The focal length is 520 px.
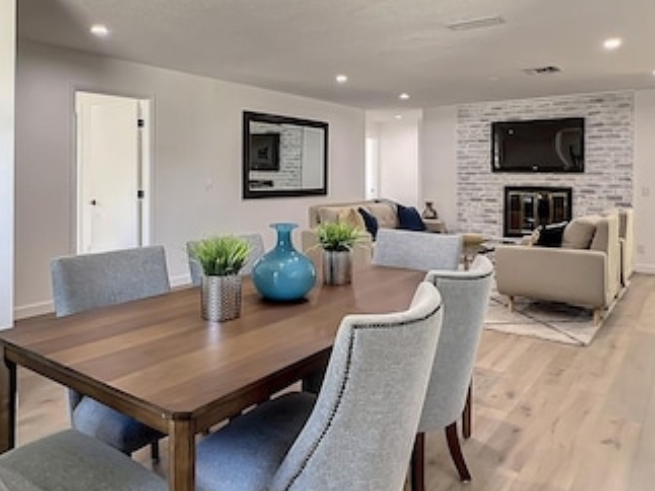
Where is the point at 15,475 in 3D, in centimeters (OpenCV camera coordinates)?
(-77, 55, 133)

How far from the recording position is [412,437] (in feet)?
4.66

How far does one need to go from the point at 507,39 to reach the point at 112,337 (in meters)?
3.70

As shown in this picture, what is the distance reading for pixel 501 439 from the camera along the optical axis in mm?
2619

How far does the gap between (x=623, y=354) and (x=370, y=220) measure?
3218 mm

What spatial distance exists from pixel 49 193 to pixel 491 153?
6.03 metres

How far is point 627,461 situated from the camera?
2.45 metres

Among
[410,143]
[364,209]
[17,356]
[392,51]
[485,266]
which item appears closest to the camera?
[17,356]

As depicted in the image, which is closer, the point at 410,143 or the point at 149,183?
the point at 149,183

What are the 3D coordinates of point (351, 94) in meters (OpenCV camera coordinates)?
(0.32, -2.10, 6.84)

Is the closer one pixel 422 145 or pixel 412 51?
pixel 412 51

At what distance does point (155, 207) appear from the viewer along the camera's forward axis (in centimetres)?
524

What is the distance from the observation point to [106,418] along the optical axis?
1.79 meters

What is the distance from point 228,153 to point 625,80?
4638mm

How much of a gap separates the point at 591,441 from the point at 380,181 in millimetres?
8336

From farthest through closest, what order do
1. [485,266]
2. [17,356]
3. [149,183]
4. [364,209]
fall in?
[364,209] → [149,183] → [485,266] → [17,356]

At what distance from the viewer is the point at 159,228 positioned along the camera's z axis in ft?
17.4

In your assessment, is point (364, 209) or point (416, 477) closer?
point (416, 477)

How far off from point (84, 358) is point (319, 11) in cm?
266

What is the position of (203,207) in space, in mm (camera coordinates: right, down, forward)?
(-1427, -475, 5854)

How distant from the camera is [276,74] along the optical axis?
17.7ft

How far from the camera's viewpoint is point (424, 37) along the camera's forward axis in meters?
3.87

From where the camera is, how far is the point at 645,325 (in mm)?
4485
